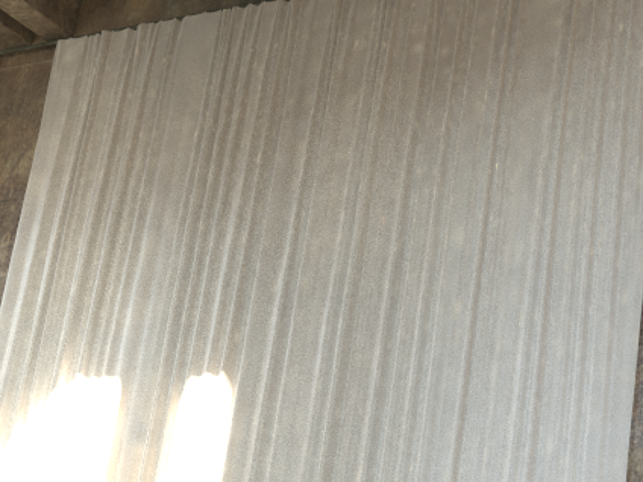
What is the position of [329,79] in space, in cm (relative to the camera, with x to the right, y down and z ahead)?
(10, -165, 1408)

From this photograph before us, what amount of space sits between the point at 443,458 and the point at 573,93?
3578 mm

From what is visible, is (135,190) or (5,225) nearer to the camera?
(135,190)

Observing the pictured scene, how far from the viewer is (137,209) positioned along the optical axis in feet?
48.8

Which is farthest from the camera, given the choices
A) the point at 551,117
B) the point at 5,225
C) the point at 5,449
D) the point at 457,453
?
the point at 5,225

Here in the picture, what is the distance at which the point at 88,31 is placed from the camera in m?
16.7

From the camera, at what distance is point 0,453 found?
14.7 m

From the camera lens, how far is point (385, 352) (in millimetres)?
12419

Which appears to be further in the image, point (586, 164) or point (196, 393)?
point (196, 393)

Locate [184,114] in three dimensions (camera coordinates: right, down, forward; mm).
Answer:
(-1494, -1364, 15028)

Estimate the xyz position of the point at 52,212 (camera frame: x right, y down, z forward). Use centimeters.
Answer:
(-307, -30, 1565)

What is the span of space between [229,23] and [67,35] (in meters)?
2.61

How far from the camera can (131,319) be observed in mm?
14296

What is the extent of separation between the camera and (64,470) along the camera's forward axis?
14.0 m

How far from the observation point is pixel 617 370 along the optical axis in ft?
36.4

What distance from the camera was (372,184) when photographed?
43.5 ft

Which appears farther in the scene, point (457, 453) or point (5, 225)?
point (5, 225)

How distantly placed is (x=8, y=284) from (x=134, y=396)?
8.45 feet

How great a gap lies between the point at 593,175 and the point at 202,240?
14.3 ft

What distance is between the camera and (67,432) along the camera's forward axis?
1414 centimetres

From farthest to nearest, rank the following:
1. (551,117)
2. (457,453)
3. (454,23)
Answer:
(454,23), (551,117), (457,453)

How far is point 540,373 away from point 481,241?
57.0 inches

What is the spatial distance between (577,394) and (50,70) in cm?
850
